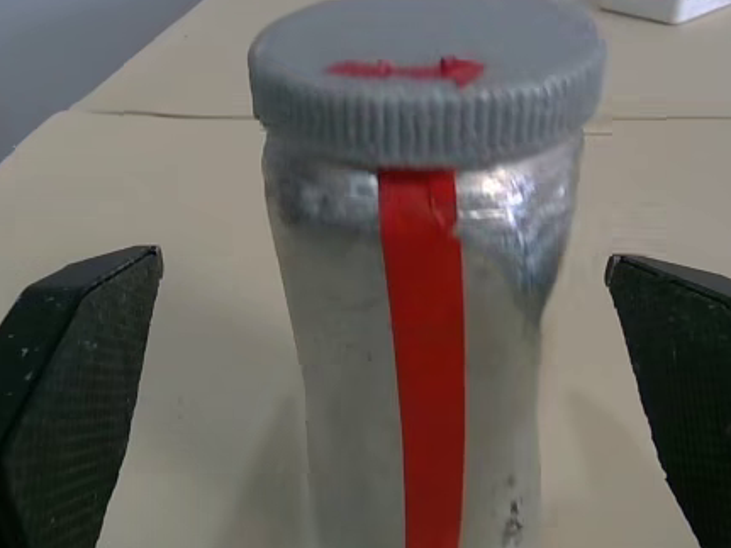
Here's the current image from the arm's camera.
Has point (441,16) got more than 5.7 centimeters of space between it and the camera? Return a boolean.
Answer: true
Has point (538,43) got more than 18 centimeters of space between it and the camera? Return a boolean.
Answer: false
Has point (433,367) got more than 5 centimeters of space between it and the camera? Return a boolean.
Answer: true
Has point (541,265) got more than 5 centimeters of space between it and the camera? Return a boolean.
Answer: true
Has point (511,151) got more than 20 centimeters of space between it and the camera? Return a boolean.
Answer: false
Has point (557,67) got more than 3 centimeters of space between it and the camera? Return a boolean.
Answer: true
